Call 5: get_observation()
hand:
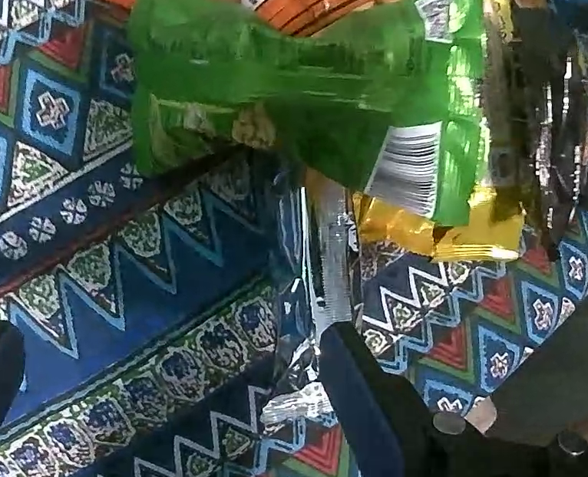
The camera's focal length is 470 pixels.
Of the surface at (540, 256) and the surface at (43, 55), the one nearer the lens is the surface at (43, 55).
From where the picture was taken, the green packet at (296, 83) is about 11.9 centimeters away.
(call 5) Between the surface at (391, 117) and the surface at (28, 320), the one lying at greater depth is the surface at (28, 320).
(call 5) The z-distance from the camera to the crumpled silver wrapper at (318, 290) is 17.4 centimeters.
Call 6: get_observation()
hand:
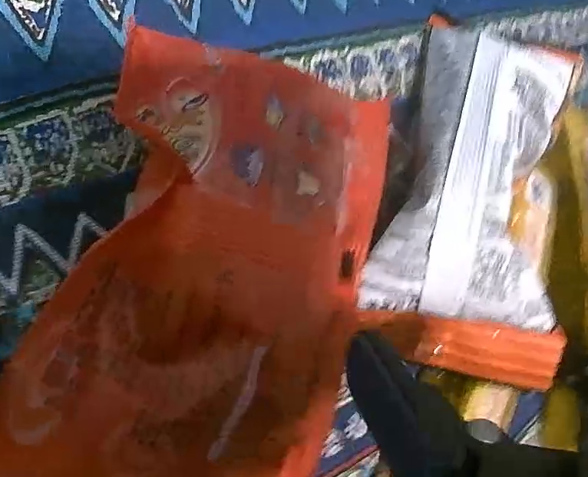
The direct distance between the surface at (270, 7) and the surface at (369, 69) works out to 4.9 centimeters.
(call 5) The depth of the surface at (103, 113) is 17.4 centimeters.
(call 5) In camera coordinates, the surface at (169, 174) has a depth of 18.4 centimeters.
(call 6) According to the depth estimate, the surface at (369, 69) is 18.5 centimeters from the camera.
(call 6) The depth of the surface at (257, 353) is 12.5 centimeters.
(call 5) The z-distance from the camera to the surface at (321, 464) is 18.4 centimeters.
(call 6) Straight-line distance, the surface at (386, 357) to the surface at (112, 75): 11.5 centimeters.
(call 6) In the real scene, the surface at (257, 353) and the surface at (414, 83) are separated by 13.9 centimeters, point to point.
